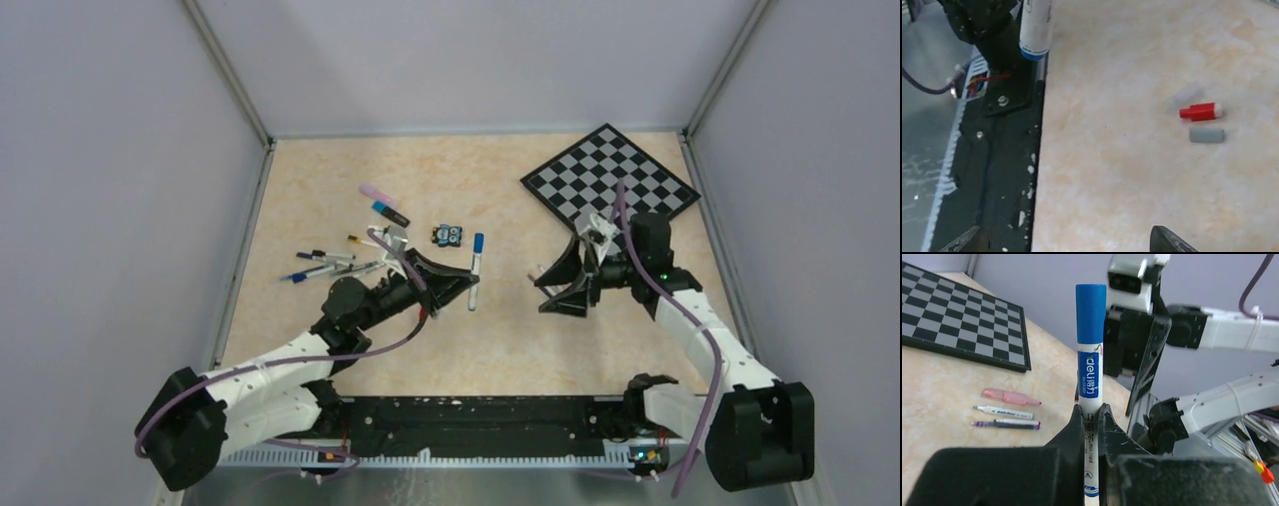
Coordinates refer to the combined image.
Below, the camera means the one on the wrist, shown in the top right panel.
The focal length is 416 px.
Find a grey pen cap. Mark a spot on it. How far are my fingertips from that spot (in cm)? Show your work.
Where the fingertips would meet: at (1070, 235), depth ≈ 14.9 cm
Grey pen cap: at (1206, 135), depth ≈ 38.1 cm
Ahead = object depth - fingertip depth = 38.1 - 14.9 = 23.2 cm
Right of the fingertips ≈ 11.9 cm
Down from the fingertips ≈ -6.0 cm
Distance = √(ahead² + right² + down²) = √(23.2² + 11.9² + (-6.0)²) = 26.8 cm
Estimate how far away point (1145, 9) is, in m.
0.541
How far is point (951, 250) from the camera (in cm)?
11.6
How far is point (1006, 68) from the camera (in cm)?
55.4
